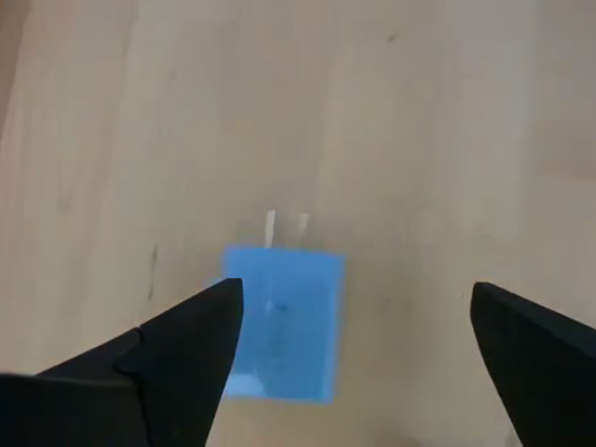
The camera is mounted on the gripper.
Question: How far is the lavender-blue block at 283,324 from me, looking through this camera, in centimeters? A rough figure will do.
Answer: 14 cm

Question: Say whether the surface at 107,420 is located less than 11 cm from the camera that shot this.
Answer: yes

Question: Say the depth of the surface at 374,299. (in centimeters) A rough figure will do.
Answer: 17 cm

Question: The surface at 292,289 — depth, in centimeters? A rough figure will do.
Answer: 15 cm

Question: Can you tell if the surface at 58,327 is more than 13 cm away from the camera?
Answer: yes

